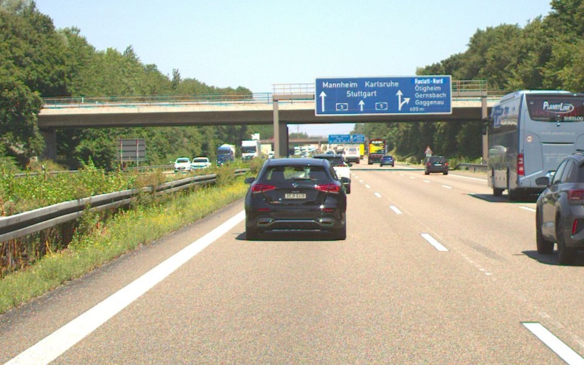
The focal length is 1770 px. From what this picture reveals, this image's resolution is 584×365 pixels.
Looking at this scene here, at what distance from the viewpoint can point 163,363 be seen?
12813 millimetres

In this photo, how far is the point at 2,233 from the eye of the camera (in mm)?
19947

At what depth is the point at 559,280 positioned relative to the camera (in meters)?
21.3

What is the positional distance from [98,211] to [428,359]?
16.7m

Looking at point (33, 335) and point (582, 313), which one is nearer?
point (33, 335)

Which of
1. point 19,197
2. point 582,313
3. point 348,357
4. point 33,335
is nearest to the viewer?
point 348,357

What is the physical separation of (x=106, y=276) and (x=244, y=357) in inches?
347

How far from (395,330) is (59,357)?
3.34m

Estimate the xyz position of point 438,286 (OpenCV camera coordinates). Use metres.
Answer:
(1.69, 1.19, 20.30)

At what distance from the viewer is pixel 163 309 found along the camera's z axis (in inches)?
683

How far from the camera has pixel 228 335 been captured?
1493cm

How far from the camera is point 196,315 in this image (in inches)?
658

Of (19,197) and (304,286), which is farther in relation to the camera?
(19,197)

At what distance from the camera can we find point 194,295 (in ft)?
62.8

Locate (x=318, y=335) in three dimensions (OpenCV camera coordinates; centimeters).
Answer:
(22, 128, 1487)

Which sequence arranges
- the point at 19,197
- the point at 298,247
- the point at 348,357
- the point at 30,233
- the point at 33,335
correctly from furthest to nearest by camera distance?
1. the point at 298,247
2. the point at 19,197
3. the point at 30,233
4. the point at 33,335
5. the point at 348,357

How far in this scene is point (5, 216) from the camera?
2220 centimetres

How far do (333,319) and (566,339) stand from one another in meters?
2.58

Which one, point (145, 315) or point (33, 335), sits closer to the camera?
point (33, 335)

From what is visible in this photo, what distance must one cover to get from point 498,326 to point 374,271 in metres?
7.25

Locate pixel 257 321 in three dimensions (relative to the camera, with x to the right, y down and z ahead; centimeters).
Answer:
(-31, 127, 1616)

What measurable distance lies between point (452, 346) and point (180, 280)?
24.5ft

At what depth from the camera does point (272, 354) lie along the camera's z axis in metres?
13.5
